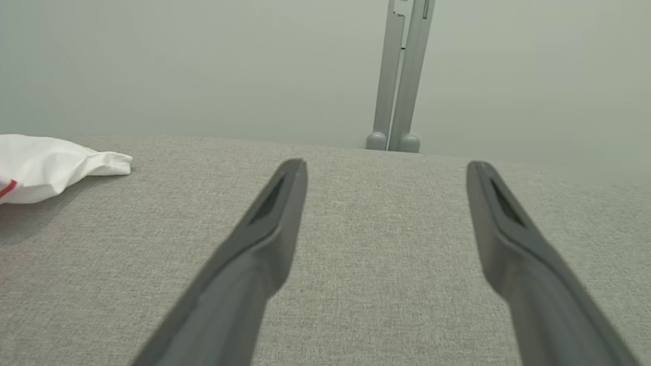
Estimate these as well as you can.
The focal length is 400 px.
Q1. Which of point x=4, y=165 and point x=391, y=295 is the camera farther from?
A1. point x=4, y=165

Q2. Point x=31, y=130 is how far from the camera?
A2. 79.0 cm

Q3. Tell me the distance between the camera and point x=547, y=83.
A3. 72.6 cm

Q4. Can you tell how far point x=424, y=298 is from the camera?
A4. 26.8 cm

Q5. Does point x=578, y=146 fall at a range of less than 35 cm from the camera?
A5. no

Q6. Distance, point x=578, y=146 to point x=4, y=165?
A6. 92.2 cm

Q7. What is the direct line distance between point x=424, y=298 and point x=391, y=295?
A7. 2.2 cm

